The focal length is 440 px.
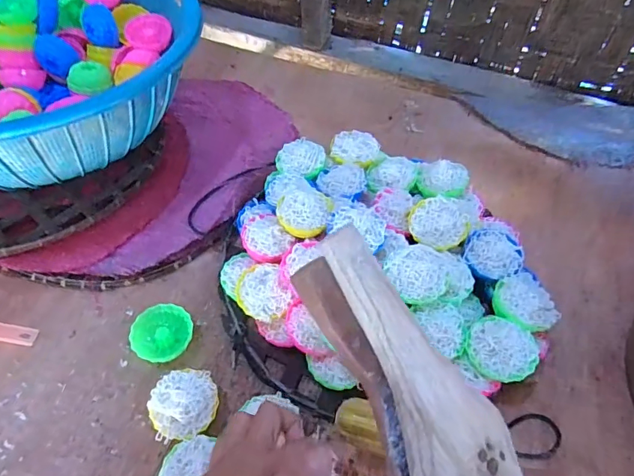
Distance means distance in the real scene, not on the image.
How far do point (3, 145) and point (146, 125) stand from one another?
156mm

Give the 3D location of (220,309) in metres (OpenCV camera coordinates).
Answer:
(-0.108, 0.078, 0.484)

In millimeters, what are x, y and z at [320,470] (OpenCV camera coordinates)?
(2, 151, 288)

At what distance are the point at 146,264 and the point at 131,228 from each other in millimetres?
56

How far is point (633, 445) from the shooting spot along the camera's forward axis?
17.20 inches

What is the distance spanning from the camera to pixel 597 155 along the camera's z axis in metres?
0.67

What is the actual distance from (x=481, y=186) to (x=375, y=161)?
0.583 feet

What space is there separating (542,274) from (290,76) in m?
0.50

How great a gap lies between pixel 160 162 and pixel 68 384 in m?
0.30

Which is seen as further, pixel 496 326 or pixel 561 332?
pixel 561 332

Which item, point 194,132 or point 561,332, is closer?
point 561,332

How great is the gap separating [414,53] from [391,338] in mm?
774

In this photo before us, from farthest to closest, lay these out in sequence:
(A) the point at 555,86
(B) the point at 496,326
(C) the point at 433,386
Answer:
(A) the point at 555,86, (B) the point at 496,326, (C) the point at 433,386

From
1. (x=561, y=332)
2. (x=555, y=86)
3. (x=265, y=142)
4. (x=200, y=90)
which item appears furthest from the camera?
(x=555, y=86)

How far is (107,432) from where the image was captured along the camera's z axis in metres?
0.40

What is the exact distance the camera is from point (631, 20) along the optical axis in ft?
2.28

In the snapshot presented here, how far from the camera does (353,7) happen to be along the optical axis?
85.7 centimetres

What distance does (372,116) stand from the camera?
2.309 ft

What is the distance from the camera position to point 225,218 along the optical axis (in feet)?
1.73

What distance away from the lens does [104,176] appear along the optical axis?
21.87 inches

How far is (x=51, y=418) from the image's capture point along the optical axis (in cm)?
40.3

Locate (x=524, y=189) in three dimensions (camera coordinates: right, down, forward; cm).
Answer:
(28.6, -6.7, 62.9)

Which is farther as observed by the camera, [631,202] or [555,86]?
[555,86]
